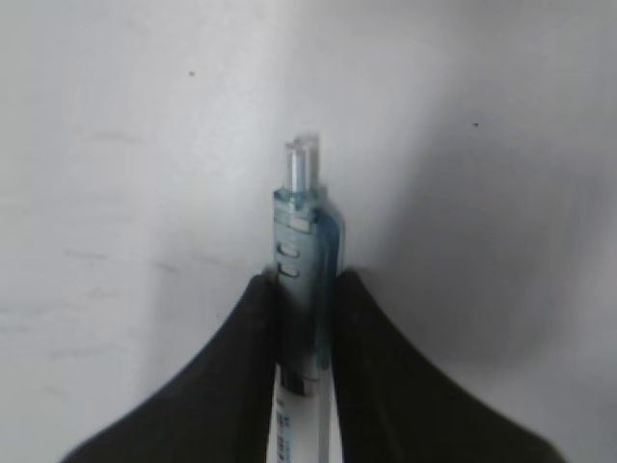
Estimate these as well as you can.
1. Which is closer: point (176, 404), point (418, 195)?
Point (176, 404)
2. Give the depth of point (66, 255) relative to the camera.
Roughly 13.2 centimetres
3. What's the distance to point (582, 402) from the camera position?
Roughly 13.3 centimetres
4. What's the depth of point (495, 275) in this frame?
Roughly 12.3 centimetres
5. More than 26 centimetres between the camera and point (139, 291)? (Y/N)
N
